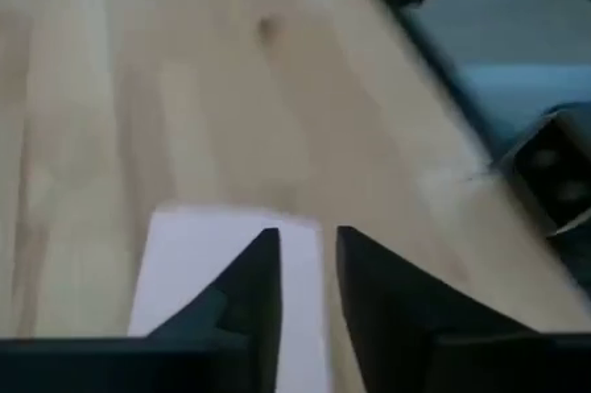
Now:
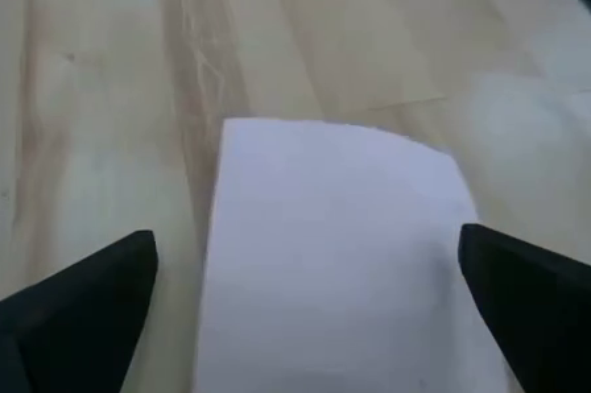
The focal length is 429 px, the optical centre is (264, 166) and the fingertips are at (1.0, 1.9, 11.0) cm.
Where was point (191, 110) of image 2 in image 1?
[135, 204]
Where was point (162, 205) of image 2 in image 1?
[111, 280]
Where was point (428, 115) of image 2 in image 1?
[302, 191]
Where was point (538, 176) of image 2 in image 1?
[383, 238]
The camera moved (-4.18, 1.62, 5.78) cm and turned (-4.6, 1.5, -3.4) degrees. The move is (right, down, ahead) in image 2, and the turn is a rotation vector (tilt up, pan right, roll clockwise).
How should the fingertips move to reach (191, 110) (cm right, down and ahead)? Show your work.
Same point in image 1: (135, 204)
Lens distortion: small
Without the rotation = (135, 204) rotated by (4.6, -1.5, 3.4) degrees = (122, 162)
Shift in x = 122 - 191 = -69 px
Pixels from centre = 122 - 264 = -142 px
Depth = (focal length * move right - pixels from centre * move ahead) / shift = (429 * (-4.18) - (-142) * 5.78) / (-69) = (-1793.22 - (-820.76)) / (-69) = -972.46 / (-69) = 14.1 cm
Right of the camera = (x - centre x) * depth / focal length = (191 - 264) * 14.1 / 429 = -2.4 cm
Down from the camera = (y - centre y) * depth / focal length = (110 - 166) * 14.1 / 429 = -1.8 cm
From the fingertips = (right, down, depth) - fingertips = (-2.4, -1.8, 14.1) - (1.0, 1.9, 11.0) = (-3.4, -3.7, 3.1) cm
Would the fingertips close on that exact spot? no
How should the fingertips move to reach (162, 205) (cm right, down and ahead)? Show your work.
Same point in image 1: (111, 280)
Lens distortion: small
Without the rotation = (111, 280) rotated by (4.6, -1.5, 3.4) degrees = (95, 235)
Shift in x = 95 - 162 = -67 px
Pixels from centre = 95 - 264 = -169 px
Depth = (focal length * move right - pixels from centre * move ahead) / shift = (429 * (-4.18) - (-169) * 5.78) / (-67) = (-1793.22 - (-976.82)) / (-67) = -816.4 / (-67) = 12.2 cm
Right of the camera = (x - centre x) * depth / focal length = (162 - 264) * 12.2 / 429 = -2.9 cm
Down from the camera = (y - centre y) * depth / focal length = (205 - 166) * 12.2 / 429 = 1.1 cm
From the fingertips = (right, down, depth) - fingertips = (-2.9, 1.1, 12.2) - (1.0, 1.9, 11.0) = (-3.9, -0.8, 1.2) cm
Would the fingertips close on that exact spot? maybe
